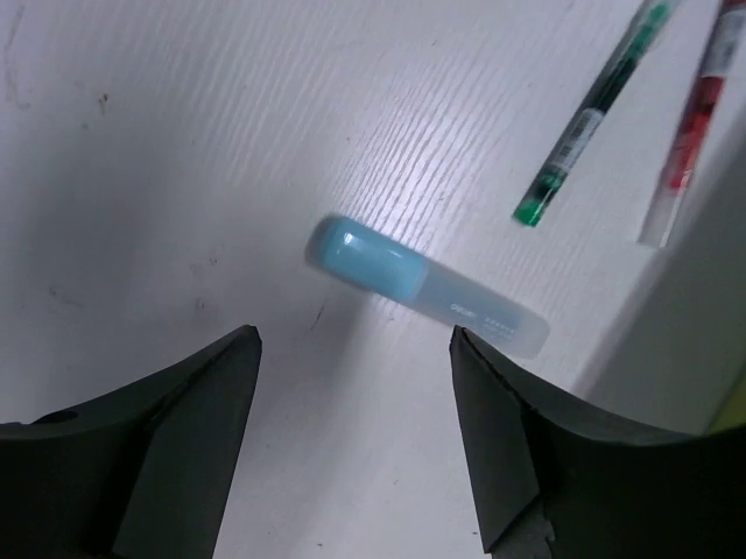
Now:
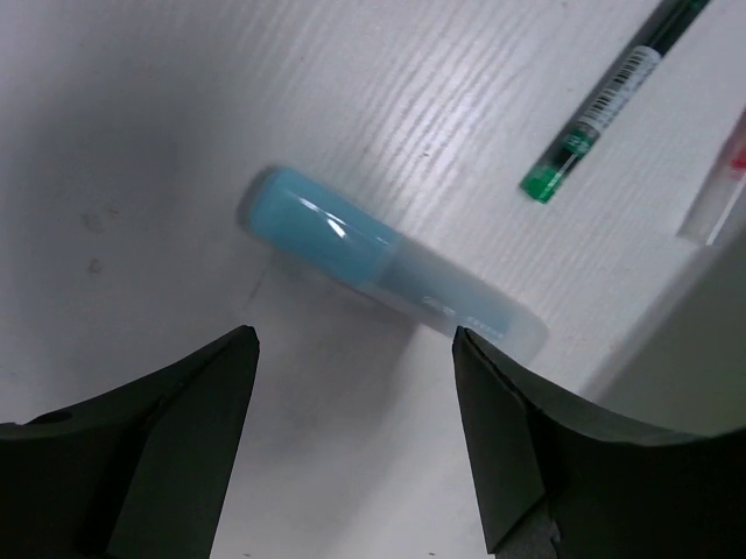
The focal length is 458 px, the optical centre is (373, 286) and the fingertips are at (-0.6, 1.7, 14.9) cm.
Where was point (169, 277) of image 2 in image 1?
[256, 307]
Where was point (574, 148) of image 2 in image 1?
[549, 184]
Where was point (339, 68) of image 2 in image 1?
[374, 142]
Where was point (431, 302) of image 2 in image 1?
[457, 308]
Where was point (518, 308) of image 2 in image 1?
[523, 309]
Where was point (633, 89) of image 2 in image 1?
[587, 139]
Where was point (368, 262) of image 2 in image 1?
[408, 281]
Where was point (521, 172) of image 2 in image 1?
[513, 205]
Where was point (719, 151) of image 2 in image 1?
[659, 177]
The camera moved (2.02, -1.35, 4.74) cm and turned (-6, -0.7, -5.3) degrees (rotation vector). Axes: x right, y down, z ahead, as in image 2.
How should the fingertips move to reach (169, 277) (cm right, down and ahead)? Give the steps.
Match in image 1: (256, 307)
Lens distortion: small
Without the rotation = (256, 307) rotated by (6, 0.7, 5.3) degrees = (263, 248)
Shift in x = 263 - 169 = 94 px
Pixels from centre = 263 - 373 = -110 px
Depth = (focal length * move right - pixels from centre * move ahead) / shift = (458 * 2.02 - (-110) * 4.74) / 94 = (925.16 - (-521.4)) / 94 = 1446.56 / 94 = 15.4 cm
Right of the camera = (x - centre x) * depth / focal length = (169 - 373) * 15.4 / 458 = -6.9 cm
Down from the camera = (y - centre y) * depth / focal length = (277 - 286) * 15.4 / 458 = -0.3 cm
Offset = (right, down, depth) - fingertips = (-6.9, -0.3, 15.4) - (-0.6, 1.7, 14.9) = (-6.3, -2.0, 0.5) cm
Would closing now pinch that exact spot? no
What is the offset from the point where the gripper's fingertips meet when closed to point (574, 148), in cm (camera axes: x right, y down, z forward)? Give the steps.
Match in image 1: (549, 184)
Lens distortion: small
Without the rotation = (549, 184) rotated by (6, 0.7, 5.3) degrees = (572, 149)
Shift in x = 572 - 574 = -2 px, too small to triangulate
Estimated depth: about 15.4 cm
Right of the camera = (x - centre x) * depth / focal length = (574 - 373) * 15.4 / 458 = 6.8 cm
Down from the camera = (y - centre y) * depth / focal length = (148 - 286) * 15.4 / 458 = -4.6 cm
Offset = (right, down, depth) - fingertips = (6.8, -4.6, 15.4) - (-0.6, 1.7, 14.9) = (7.4, -6.3, 0.5) cm
Would closing now pinch that exact spot? no
